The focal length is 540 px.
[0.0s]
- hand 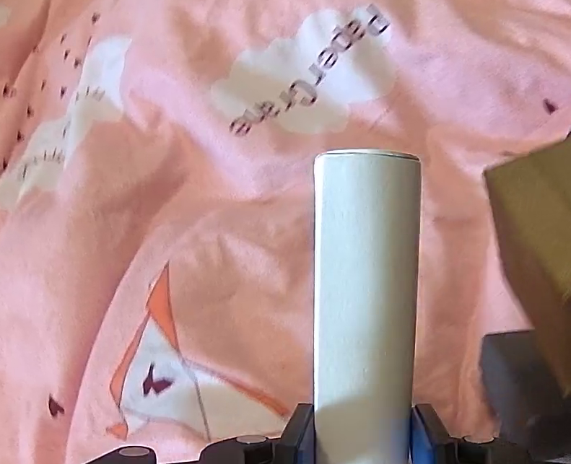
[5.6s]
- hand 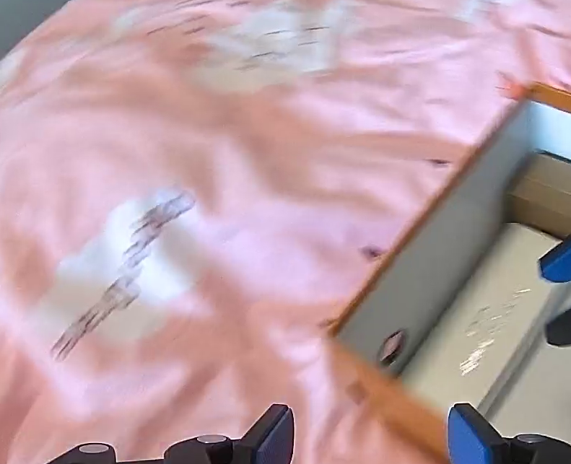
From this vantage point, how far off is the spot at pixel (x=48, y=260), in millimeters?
445
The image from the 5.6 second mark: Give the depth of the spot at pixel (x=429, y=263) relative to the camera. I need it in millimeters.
310
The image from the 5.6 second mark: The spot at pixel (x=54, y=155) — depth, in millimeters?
494
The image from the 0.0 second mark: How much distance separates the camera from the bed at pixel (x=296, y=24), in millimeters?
447
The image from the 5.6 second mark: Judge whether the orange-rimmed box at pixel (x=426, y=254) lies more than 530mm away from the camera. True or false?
False
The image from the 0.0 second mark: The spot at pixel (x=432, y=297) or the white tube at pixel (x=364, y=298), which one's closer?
white tube at pixel (x=364, y=298)
